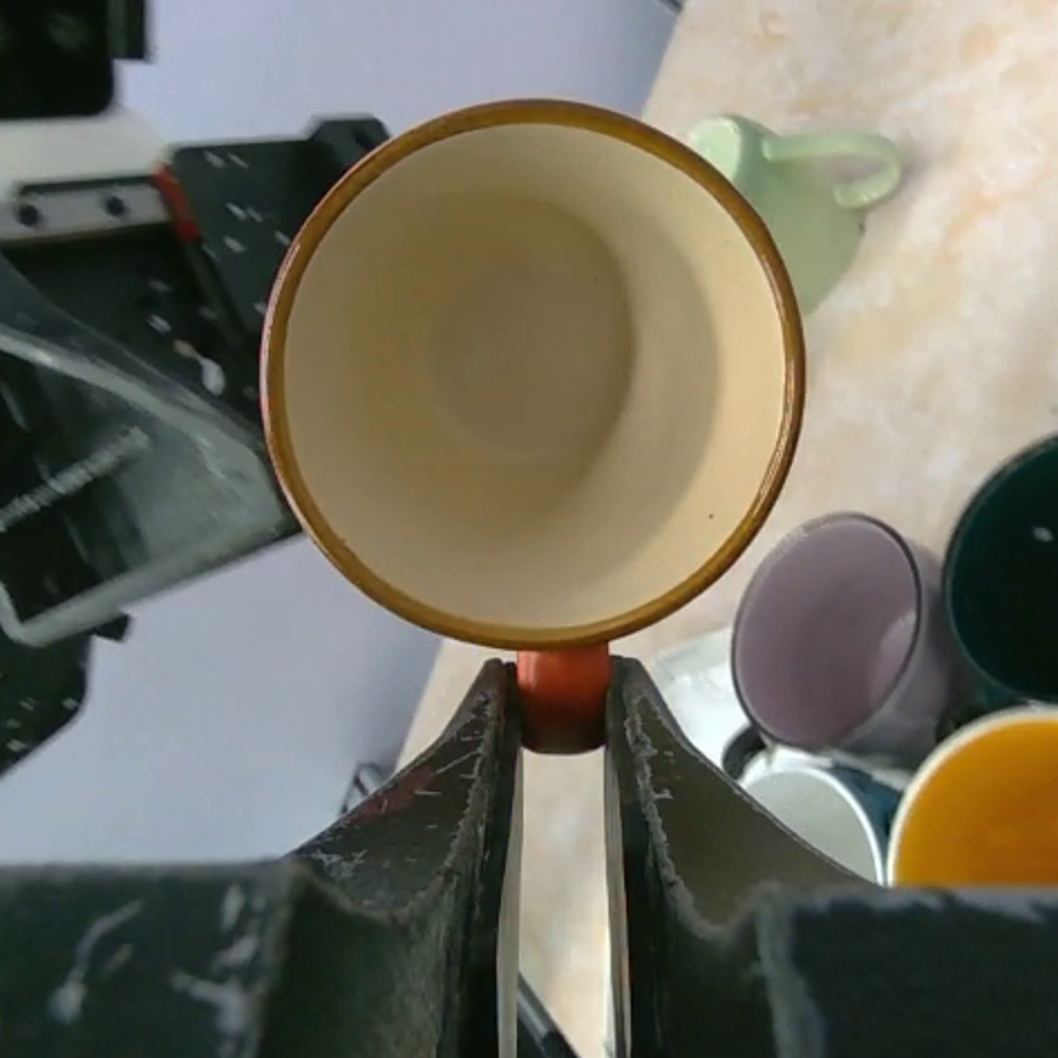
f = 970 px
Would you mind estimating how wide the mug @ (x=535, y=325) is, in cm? Probably around 6.4 cm.
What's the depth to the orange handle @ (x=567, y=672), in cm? Around 12.9 cm.
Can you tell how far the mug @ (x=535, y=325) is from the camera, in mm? 123 mm.
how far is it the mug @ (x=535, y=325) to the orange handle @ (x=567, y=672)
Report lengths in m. Estimated: 0.045 m.
